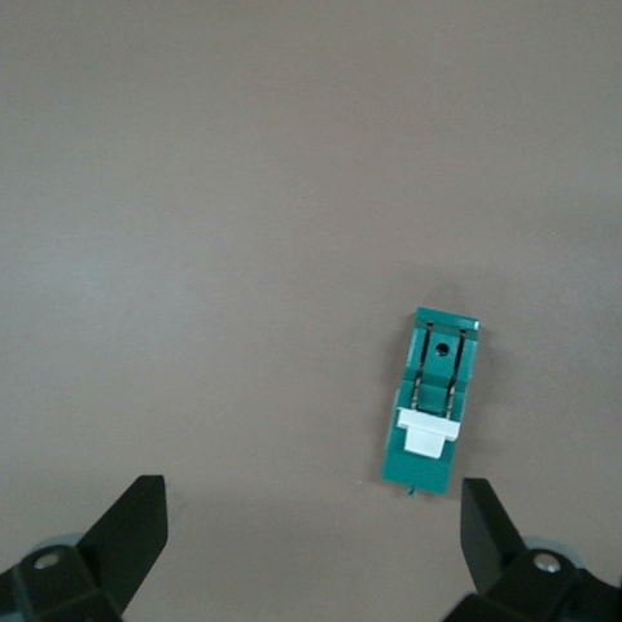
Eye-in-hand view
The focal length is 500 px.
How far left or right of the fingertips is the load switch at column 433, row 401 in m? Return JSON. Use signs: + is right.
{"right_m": 0.07}
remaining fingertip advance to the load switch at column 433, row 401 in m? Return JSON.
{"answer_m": 0.16}
